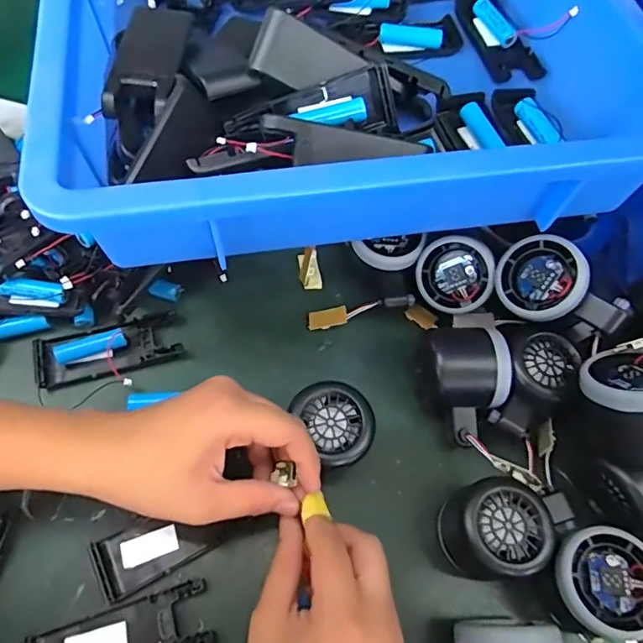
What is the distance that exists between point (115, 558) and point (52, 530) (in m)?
0.048

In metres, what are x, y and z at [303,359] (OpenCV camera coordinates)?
(-0.014, 0.029, 0.392)

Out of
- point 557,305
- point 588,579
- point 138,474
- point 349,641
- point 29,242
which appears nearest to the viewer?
point 349,641

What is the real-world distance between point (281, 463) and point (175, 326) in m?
0.160

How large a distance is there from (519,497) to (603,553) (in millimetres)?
54

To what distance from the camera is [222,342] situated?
1.290ft

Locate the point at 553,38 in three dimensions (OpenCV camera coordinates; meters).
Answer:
(0.175, -0.213, 0.382)

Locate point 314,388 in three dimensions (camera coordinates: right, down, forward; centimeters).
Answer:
(-0.5, 4.4, 33.1)

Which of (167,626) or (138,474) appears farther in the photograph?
(167,626)

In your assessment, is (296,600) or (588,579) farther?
(588,579)

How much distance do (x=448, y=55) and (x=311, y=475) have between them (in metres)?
0.340

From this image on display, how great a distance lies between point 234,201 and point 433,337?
183 mm

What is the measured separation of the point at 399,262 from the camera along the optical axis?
0.380 m

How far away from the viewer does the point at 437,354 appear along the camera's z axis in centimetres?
35.2

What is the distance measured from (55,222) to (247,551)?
228 mm

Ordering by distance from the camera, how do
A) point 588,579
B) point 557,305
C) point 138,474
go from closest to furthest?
point 138,474
point 588,579
point 557,305

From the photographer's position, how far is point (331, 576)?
0.247 m

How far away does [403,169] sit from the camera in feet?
0.838

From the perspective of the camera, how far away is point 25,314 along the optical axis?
0.378 meters

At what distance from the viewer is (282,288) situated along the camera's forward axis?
418mm

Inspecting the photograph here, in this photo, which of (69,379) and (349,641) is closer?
(349,641)

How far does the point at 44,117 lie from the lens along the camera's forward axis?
0.259 meters

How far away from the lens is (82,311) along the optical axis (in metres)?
0.376
